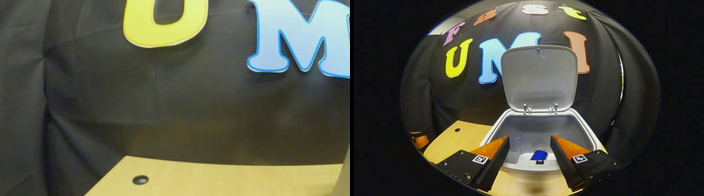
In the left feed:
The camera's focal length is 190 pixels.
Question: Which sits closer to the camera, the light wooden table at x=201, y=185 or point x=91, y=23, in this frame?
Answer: the light wooden table at x=201, y=185

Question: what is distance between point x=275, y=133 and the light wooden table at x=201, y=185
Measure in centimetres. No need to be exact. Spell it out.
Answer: thirty-two centimetres

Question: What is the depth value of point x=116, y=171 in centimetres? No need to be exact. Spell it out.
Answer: sixty-eight centimetres

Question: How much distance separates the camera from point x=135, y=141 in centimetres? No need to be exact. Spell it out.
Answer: seventy-two centimetres

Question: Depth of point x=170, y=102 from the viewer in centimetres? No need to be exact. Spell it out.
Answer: sixty-four centimetres

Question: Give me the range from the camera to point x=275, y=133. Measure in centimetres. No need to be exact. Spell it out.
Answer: fifty-five centimetres

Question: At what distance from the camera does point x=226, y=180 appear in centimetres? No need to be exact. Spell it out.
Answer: fifty-six centimetres

